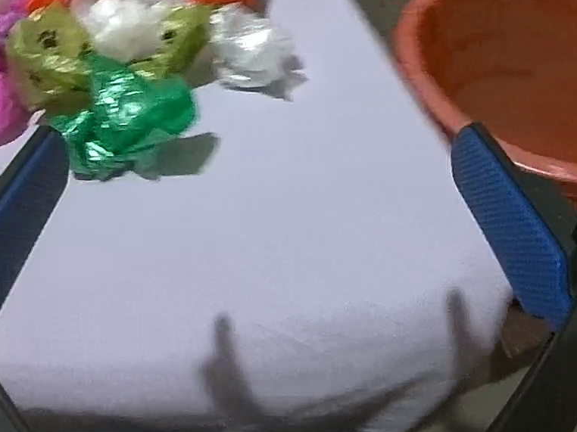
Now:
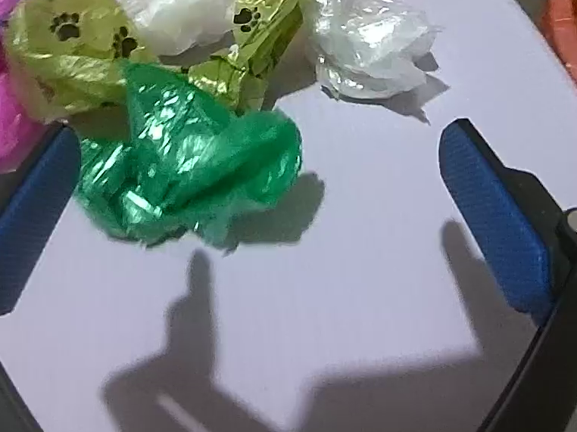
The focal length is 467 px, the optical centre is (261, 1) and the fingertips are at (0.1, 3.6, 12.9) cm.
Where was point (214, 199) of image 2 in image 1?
[143, 138]
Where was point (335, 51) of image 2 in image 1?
[225, 55]
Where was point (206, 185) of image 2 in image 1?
[138, 130]
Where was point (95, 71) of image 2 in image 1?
[69, 65]
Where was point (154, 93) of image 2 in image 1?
[107, 76]
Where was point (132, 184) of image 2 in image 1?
[92, 138]
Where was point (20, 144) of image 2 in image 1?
[12, 125]
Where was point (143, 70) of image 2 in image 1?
[100, 61]
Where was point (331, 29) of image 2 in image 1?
[222, 40]
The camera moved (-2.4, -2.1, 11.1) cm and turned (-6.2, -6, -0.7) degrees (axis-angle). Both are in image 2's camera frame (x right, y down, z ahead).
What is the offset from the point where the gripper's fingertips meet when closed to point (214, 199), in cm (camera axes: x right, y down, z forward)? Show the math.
Match in image 1: (143, 138)
Lens distortion: large, but it mostly cancels out here
Without the rotation = (143, 138) rotated by (6.2, 6, 0.7) degrees = (195, 81)
Parallax in y = 81 - 199 = -118 px
Pixels from centre = 81 - 1 = 80 px
Depth = (focal length * move down - pixels from centre * move ahead) / parallax = (467 * (-2.1) - 80 * 11.1) / (-118) = (-980.7 - 888) / (-118) = -1868.7 / (-118) = 15.8 cm
Right of the camera ~ -1.7 cm
Down from the camera ~ 7.2 cm
From the fingertips = (right, down, depth) - fingertips = (-1.7, 7.2, 15.8) - (0.1, 3.6, 12.9) = (-1.8, 3.6, 2.9) cm
Between the fingers? no
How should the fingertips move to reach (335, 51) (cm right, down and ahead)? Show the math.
Match in image 1: (225, 55)
Lens distortion: small
Without the rotation = (225, 55) rotated by (6.2, 6, 0.7) degrees = (274, 4)
Parallax in x = 274 - 335 = -61 px
Pixels from centre = 274 - 261 = 13 px
Depth = (focal length * move right - pixels from centre * move ahead) / parallax = (467 * (-2.4) - 13 * 11.1) / (-61) = (-1120.8 - 144.3) / (-61) = -1265.1 / (-61) = 20.7 cm
Right of the camera = (x - centre x) * depth / focal length = (335 - 261) * 20.7 / 467 = 3.3 cm
Down from the camera = (y - centre y) * depth / focal length = (51 - 1) * 20.7 / 467 = 2.2 cm
From the fingertips = (right, down, depth) - fingertips = (3.3, 2.2, 20.7) - (0.1, 3.6, 12.9) = (3.2, -1.4, 7.8) cm
Between the fingers? no
